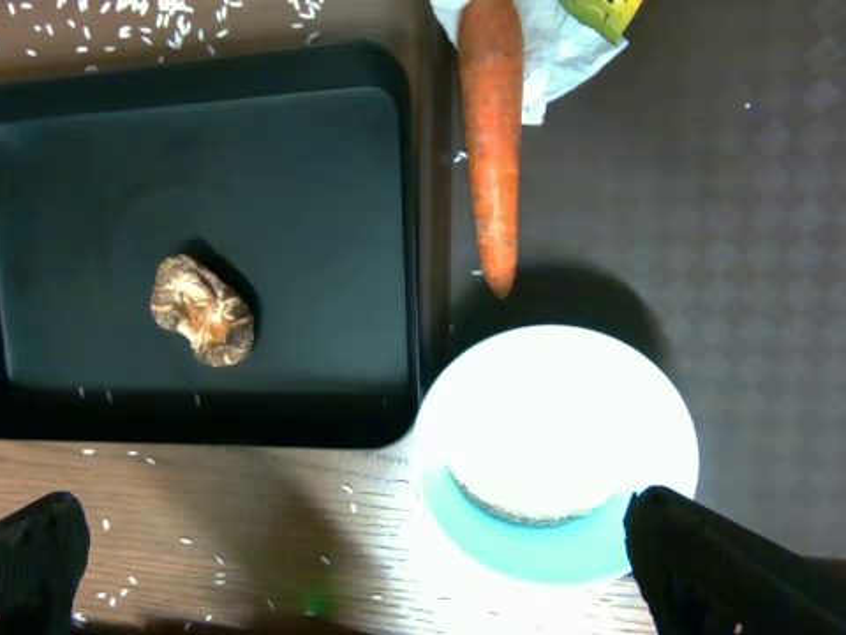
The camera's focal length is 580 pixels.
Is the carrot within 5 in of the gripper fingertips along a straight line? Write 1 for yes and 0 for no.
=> 0
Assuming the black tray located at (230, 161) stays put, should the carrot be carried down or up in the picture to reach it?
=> Down.
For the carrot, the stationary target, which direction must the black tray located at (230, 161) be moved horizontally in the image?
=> Right.
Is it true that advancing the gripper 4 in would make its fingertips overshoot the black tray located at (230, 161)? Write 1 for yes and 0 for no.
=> 0
